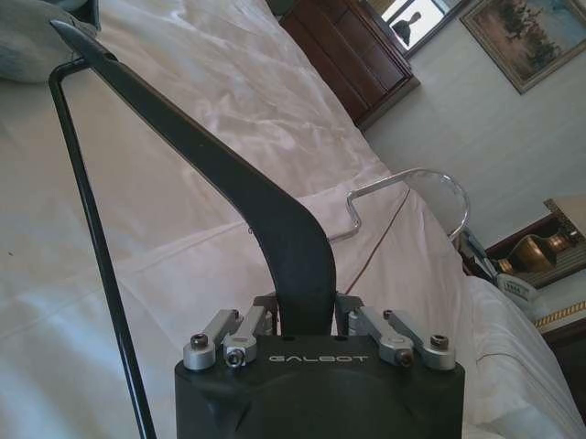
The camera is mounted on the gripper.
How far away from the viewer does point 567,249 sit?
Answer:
It's about 191.0 centimeters away.
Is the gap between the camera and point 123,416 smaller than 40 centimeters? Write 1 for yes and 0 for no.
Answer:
1
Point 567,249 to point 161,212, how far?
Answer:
About 221.6 centimeters, straight-line.
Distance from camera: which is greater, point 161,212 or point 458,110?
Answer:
I think point 458,110.
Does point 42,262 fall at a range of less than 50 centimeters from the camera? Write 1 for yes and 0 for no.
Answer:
1
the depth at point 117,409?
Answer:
Maybe 27.3 centimeters.
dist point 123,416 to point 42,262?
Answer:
My estimate is 15.5 centimeters.
